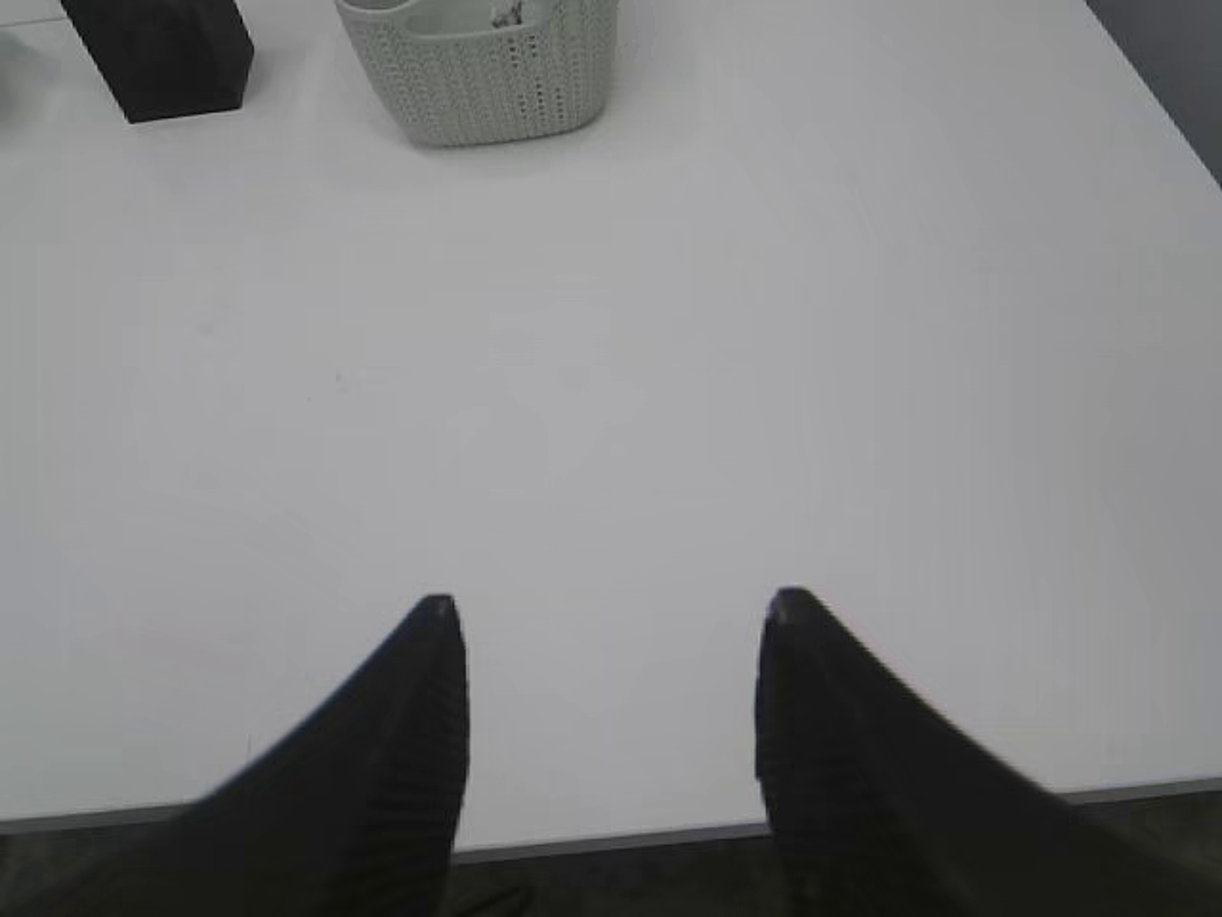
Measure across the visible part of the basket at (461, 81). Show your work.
True span ≈ 13.2 cm
Opposite edges: (367, 72), (610, 72)
Apparent span = 610 - 367 = 243 px
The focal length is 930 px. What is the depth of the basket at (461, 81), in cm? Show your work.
Depth = focal length × true span / apparent span = 930 × 13.2 / 243 = 50.5 cm
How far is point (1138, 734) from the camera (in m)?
0.319
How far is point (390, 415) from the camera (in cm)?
43.2
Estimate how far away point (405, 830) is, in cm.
9.0
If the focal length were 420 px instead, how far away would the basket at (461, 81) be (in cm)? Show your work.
Depth = focal length × true span / apparent span = 420 × 13.2 / 243 = 22.8 cm
